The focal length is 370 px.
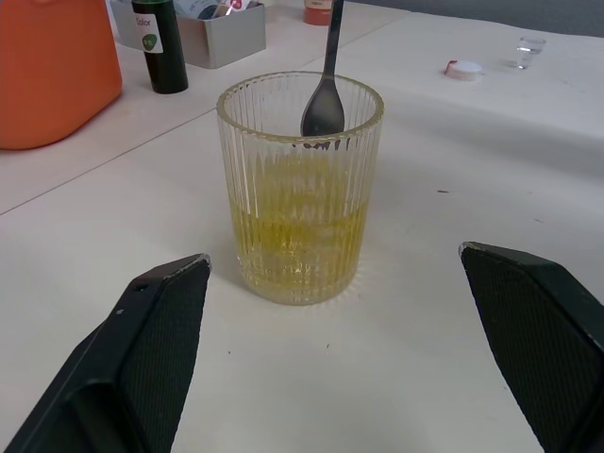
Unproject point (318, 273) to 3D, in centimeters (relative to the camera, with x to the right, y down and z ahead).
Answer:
(0.8, 2.3, 17.5)

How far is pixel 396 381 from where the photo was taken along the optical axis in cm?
15.7

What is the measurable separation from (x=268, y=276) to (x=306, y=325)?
0.100 feet

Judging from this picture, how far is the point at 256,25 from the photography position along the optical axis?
0.459 m

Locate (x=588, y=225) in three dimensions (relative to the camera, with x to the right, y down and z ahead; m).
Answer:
(0.183, 0.000, 0.233)

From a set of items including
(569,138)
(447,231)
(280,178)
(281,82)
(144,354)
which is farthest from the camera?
(569,138)

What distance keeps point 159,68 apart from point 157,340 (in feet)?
1.170

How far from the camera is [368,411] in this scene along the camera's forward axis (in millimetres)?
148

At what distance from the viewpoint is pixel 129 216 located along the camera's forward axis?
240mm

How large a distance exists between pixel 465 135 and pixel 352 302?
0.208 m

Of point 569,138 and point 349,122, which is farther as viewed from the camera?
point 569,138

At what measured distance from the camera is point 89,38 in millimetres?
305

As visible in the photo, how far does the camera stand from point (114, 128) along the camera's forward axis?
33.2cm

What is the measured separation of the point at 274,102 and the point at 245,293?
9.8cm

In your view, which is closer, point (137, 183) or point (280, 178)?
point (280, 178)

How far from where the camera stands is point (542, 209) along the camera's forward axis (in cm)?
24.4

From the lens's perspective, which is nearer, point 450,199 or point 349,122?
point 349,122

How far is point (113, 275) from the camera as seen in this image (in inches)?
7.96

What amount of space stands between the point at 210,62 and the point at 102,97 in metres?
0.139

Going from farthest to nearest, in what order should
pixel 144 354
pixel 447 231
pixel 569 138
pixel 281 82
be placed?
1. pixel 569 138
2. pixel 447 231
3. pixel 281 82
4. pixel 144 354

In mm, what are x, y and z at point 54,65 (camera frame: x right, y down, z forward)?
(-188, -121, 278)

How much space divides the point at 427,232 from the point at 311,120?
104 mm

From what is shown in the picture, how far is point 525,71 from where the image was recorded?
43.7 centimetres
